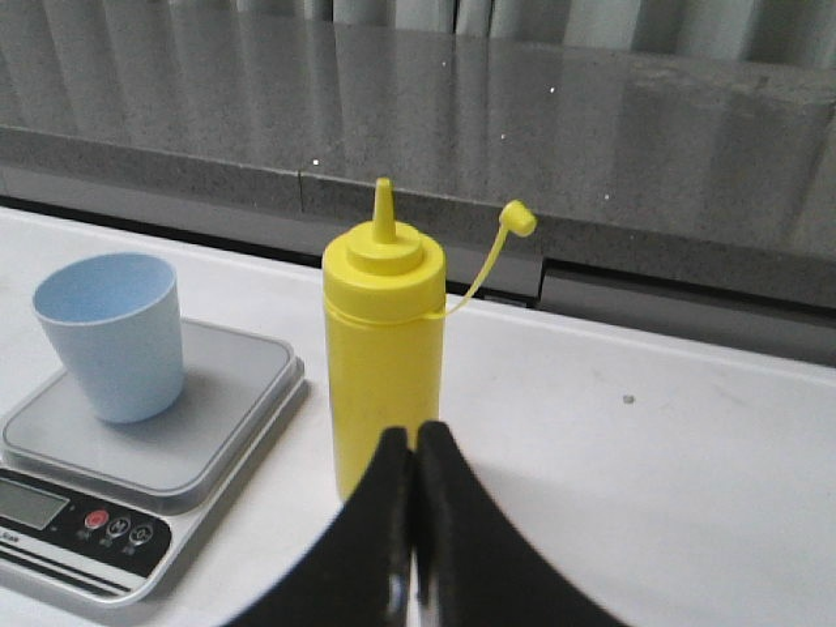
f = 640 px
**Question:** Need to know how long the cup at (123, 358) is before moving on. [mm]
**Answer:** 100 mm.

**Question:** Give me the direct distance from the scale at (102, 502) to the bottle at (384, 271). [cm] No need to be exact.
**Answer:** 21 cm.

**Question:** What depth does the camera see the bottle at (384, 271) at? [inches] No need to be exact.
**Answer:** 12 in.

